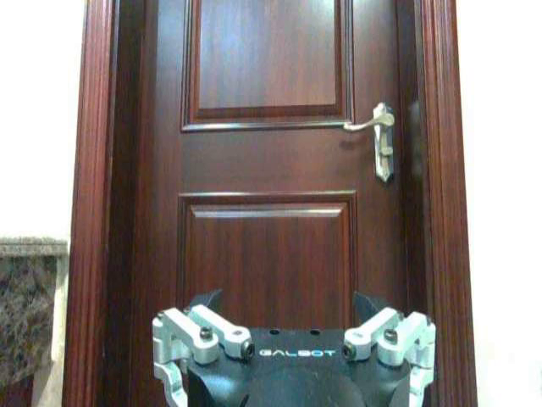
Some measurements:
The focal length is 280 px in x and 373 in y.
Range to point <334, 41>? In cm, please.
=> About 71.1 cm from the camera.
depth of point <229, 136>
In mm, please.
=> It's about 707 mm away.
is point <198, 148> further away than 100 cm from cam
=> no
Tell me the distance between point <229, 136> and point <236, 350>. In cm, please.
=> Close to 61.8 cm.
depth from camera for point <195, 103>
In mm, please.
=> The camera is 720 mm from point <195, 103>.
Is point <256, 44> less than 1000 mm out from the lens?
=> yes
